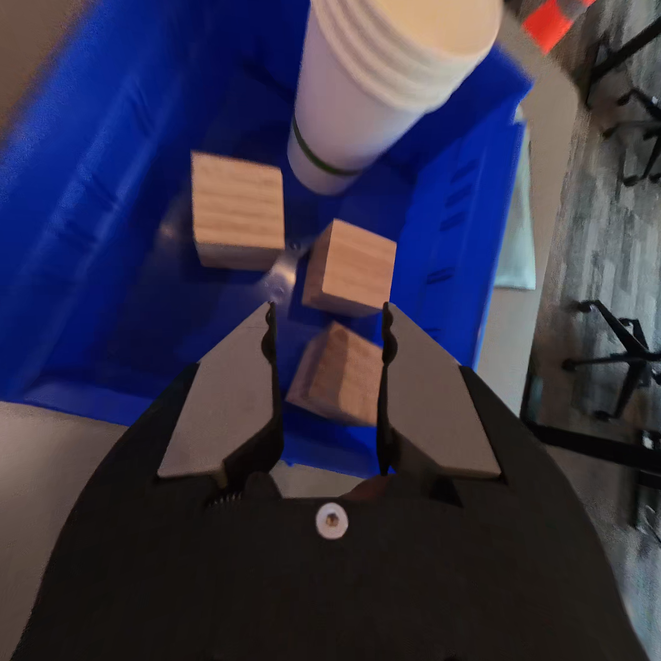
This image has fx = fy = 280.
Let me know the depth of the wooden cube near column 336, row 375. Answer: 17.2 cm
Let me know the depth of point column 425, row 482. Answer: 6.5 cm
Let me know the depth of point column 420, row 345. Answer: 10.2 cm
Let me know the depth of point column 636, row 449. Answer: 98.0 cm
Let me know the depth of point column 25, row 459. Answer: 16.2 cm
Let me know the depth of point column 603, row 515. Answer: 152.4 cm
